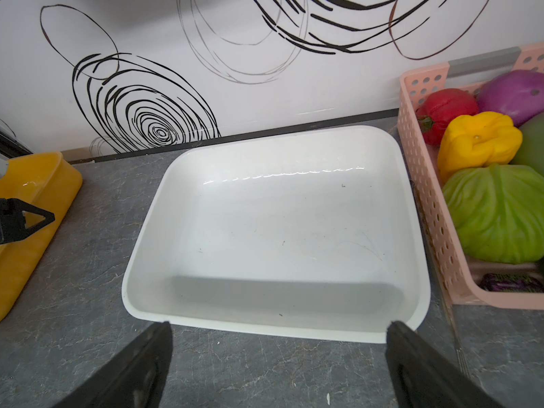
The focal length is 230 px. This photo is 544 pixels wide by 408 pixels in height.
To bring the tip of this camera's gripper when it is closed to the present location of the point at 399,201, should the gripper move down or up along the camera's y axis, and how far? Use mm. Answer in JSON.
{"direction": "up", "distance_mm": 53}

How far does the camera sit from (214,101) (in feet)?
1.547

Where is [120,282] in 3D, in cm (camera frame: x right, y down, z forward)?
(-25.3, 12.3, 38.9)

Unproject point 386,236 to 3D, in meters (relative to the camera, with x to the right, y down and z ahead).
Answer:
(0.151, 0.039, 0.296)

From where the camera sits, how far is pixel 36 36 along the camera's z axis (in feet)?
1.356

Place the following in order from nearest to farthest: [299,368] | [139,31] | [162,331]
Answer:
[162,331] < [299,368] < [139,31]

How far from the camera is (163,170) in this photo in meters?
0.501

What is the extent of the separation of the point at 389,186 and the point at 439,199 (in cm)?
8.0

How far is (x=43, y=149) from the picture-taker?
0.650 meters

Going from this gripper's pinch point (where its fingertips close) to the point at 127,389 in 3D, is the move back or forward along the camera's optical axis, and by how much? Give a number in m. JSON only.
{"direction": "back", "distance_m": 0.025}

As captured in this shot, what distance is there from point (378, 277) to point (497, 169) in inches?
6.33

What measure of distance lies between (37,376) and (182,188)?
0.335m

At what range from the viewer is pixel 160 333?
0.088 m

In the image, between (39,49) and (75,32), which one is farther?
(39,49)

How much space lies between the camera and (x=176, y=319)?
0.254 metres

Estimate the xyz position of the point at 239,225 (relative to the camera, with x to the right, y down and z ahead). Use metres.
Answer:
(-0.052, 0.032, 0.372)

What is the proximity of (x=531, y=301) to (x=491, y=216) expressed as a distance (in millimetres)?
70

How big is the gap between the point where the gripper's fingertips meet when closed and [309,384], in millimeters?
210

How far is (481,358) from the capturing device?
0.722ft

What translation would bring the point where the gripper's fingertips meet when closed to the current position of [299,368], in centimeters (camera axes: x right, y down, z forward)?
(2.8, 12.6, 16.5)

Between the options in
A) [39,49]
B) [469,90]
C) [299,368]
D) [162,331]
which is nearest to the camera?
[162,331]

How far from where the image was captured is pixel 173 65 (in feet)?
1.392

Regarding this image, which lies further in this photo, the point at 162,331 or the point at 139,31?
the point at 139,31

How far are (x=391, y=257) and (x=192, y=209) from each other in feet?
1.046

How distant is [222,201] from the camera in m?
0.404

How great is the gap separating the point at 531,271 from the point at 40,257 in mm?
776

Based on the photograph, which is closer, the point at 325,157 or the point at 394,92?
the point at 325,157
